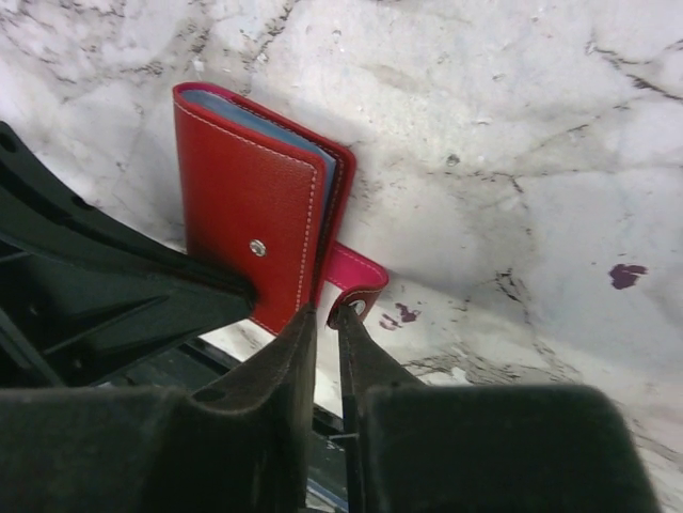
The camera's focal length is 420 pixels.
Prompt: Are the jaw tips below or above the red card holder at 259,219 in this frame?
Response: The jaw tips appear below the red card holder at 259,219 in the frame.

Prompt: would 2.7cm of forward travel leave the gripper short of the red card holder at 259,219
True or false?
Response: True

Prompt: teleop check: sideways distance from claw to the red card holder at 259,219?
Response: 2.8cm to the left, roughly.

